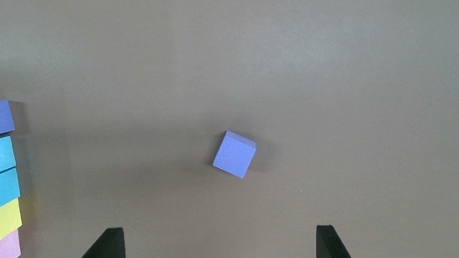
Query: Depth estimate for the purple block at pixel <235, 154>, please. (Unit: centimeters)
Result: 58.1 cm
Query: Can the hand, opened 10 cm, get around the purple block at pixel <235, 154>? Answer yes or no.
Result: yes
